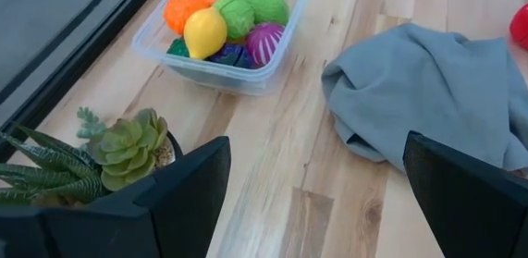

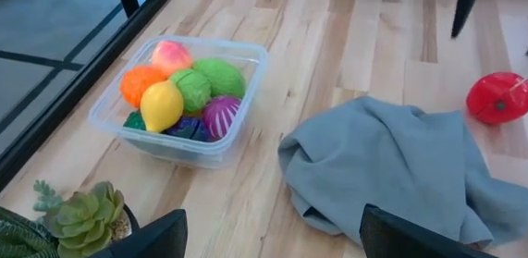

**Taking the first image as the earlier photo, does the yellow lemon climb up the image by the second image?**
No.

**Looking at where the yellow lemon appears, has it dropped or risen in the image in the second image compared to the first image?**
Dropped.

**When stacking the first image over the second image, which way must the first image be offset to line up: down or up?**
Down.

